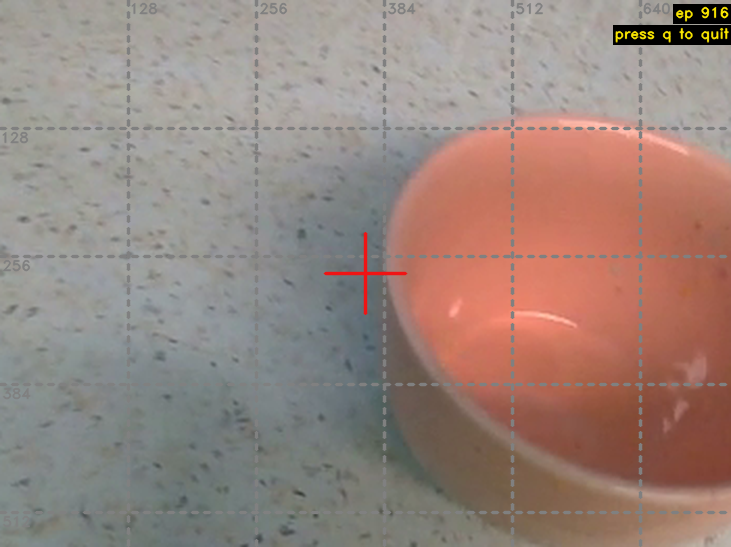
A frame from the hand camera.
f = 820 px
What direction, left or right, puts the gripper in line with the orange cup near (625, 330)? right
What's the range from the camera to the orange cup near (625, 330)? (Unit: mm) 251 mm
